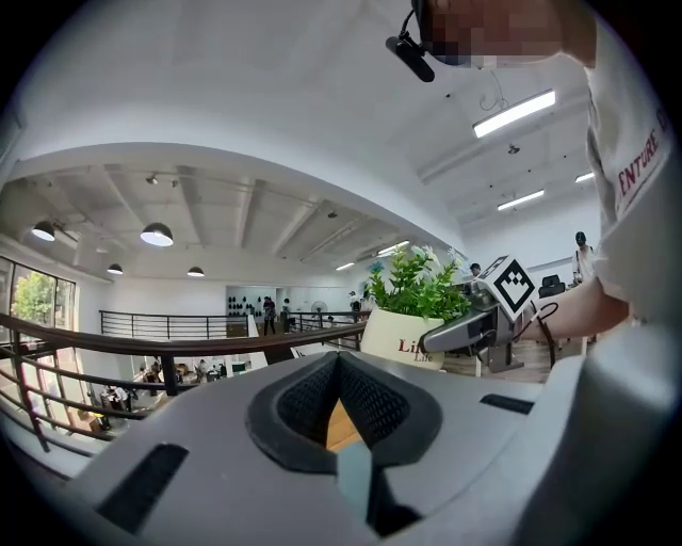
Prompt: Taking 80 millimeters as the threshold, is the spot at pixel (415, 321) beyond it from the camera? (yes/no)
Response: Yes

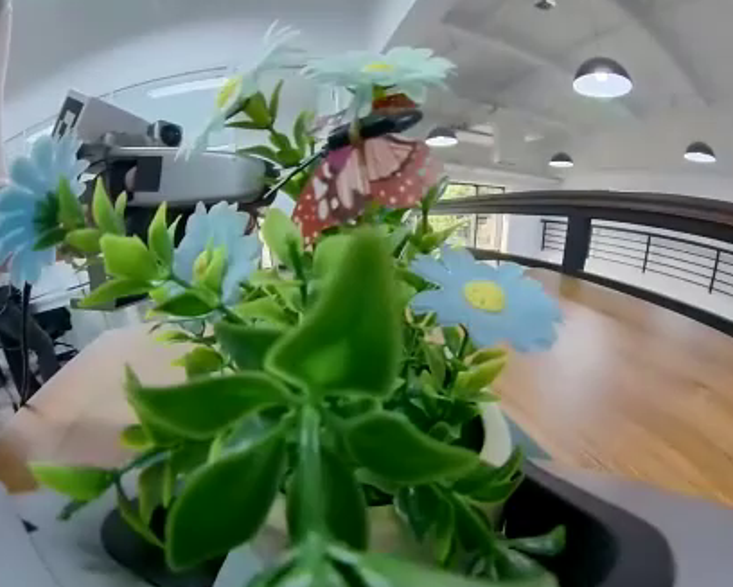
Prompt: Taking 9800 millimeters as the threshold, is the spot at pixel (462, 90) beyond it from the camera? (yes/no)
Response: No

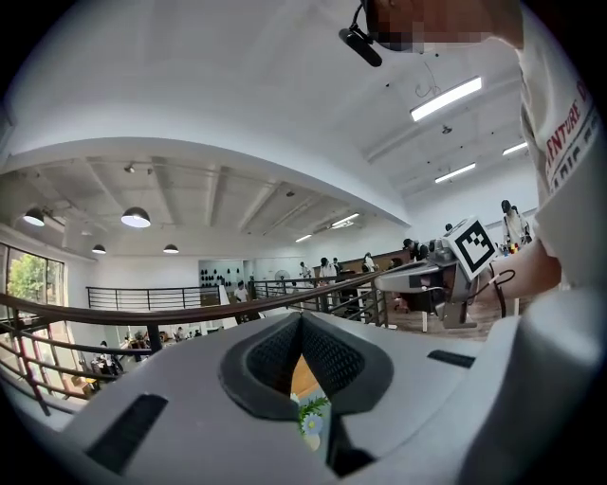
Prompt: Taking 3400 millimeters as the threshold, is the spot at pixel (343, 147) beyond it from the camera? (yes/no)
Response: No

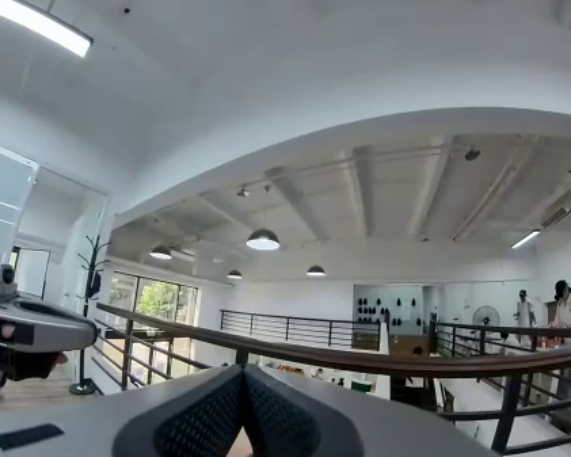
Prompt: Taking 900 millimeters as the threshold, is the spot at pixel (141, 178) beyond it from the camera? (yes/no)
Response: Yes

